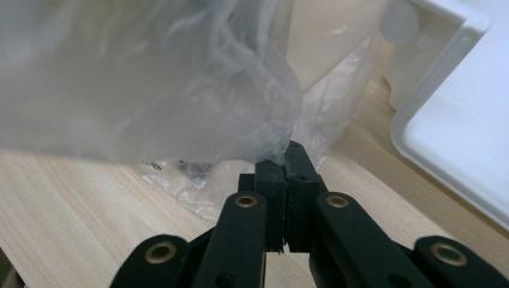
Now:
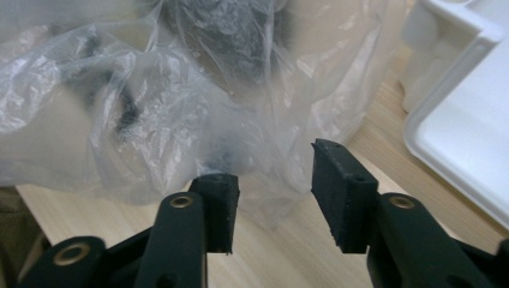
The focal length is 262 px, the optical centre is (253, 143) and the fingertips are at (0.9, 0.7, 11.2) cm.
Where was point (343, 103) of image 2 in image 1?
[329, 111]
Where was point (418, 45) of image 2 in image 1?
[399, 38]
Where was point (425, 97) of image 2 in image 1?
[412, 95]
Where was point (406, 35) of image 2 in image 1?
[386, 29]
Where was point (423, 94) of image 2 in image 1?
[409, 90]
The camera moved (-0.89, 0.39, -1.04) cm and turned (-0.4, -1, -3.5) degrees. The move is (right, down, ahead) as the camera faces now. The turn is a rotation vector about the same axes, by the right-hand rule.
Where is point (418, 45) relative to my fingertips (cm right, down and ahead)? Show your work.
Match in image 1: (399, 38)
Lens distortion: small
Without the rotation = (399, 38) rotated by (0.4, 1, 3.5) degrees = (412, 44)
Shift in x = 412 − 418 = -6 px, too small to triangulate
Depth ≈ 11.8 cm
Right of the camera = (x − centre x) × depth ÷ focal length = (418 − 253) × 11.8 ÷ 262 = 7.4 cm
Down from the camera = (y − centre y) × depth ÷ focal length = (45 − 143) × 11.8 ÷ 262 = -4.4 cm
Offset = (right, down, depth) − fingertips = (7.4, -4.4, 11.8) − (0.9, 0.7, 11.2) = (6.5, -5.1, 0.6) cm
If I closed now, would that point be between the fingertips? no
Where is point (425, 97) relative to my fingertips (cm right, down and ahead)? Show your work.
Match in image 1: (412, 95)
Lens distortion: small
Without the rotation = (412, 95) rotated by (0.4, 1, 3.5) degrees = (421, 103)
Shift in y = 103 − 97 = 6 px, too small to triangulate
Depth ≈ 11.7 cm
Right of the camera = (x − centre x) × depth ÷ focal length = (425 − 253) × 11.7 ÷ 262 = 7.7 cm
Down from the camera = (y − centre y) × depth ÷ focal length = (97 − 143) × 11.7 ÷ 262 = -2.1 cm
Offset = (right, down, depth) − fingertips = (7.7, -2.1, 11.7) − (0.9, 0.7, 11.2) = (6.8, -2.8, 0.5) cm
If I closed now, would that point be between the fingertips? no
